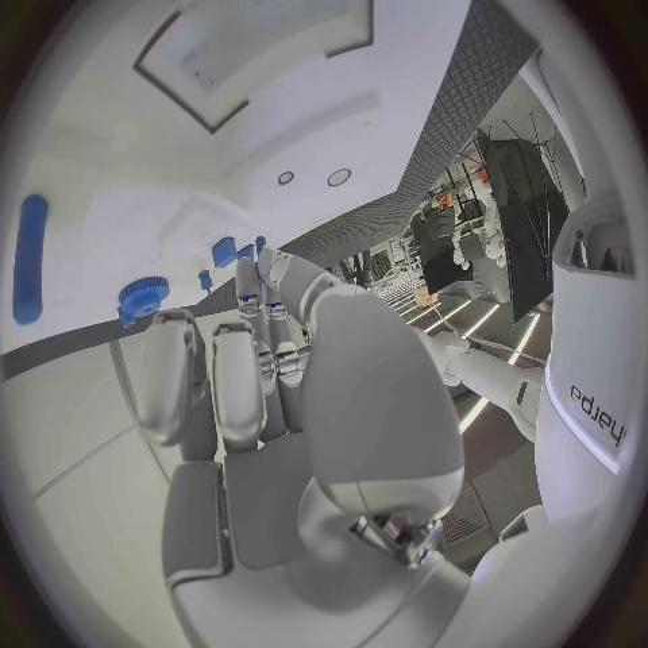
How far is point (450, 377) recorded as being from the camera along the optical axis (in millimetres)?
397

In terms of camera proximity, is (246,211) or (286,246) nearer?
(246,211)

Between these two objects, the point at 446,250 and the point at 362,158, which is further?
the point at 446,250

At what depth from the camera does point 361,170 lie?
0.146 meters

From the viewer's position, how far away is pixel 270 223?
6.74 inches

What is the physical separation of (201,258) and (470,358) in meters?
0.559

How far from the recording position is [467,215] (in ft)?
4.455

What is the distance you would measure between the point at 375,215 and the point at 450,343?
0.325m

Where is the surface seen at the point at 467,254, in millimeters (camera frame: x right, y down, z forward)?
(1728, -633, 1602)

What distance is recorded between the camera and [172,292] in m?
0.194

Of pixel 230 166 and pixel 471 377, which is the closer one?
pixel 230 166

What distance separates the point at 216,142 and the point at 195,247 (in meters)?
0.096

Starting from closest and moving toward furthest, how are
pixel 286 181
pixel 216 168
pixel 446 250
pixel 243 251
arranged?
pixel 216 168 → pixel 286 181 → pixel 243 251 → pixel 446 250

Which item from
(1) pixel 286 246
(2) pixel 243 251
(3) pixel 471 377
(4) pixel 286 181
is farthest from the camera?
(3) pixel 471 377

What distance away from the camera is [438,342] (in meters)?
0.410

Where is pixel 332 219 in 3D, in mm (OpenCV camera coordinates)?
(21, -113, 231)

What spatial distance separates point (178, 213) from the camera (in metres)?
0.094

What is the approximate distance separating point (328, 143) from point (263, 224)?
9.4 centimetres

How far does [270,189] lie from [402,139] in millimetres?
120

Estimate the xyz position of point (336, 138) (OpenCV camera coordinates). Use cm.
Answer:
(1.3, -9.8, 9.5)

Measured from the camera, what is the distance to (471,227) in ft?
4.709

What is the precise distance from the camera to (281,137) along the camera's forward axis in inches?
3.21

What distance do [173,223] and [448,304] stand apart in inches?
153.75
